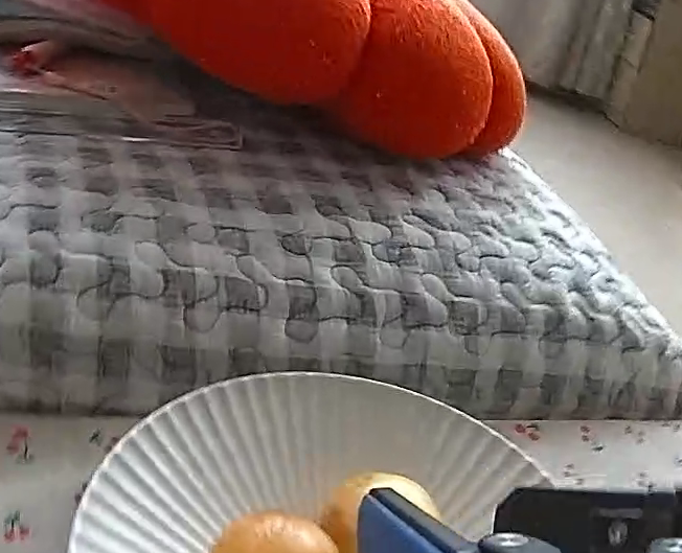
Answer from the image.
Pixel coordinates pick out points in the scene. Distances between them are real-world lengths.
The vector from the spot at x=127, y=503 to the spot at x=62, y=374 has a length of 9cm.
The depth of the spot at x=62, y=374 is 33cm.
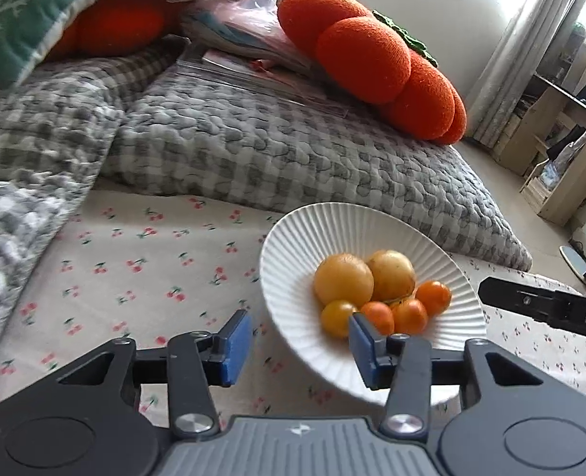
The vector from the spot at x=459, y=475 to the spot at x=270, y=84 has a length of 48cm.
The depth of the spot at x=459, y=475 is 4cm.
